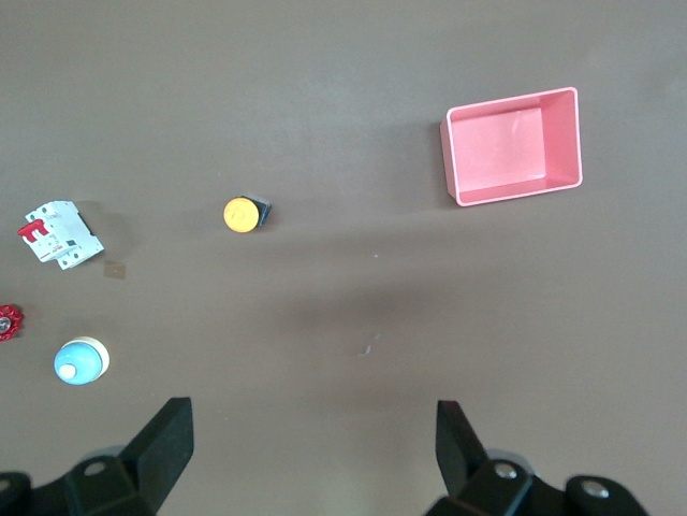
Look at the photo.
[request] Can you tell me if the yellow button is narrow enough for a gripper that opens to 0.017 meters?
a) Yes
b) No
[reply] b
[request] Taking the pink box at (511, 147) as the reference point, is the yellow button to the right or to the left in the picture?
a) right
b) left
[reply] b
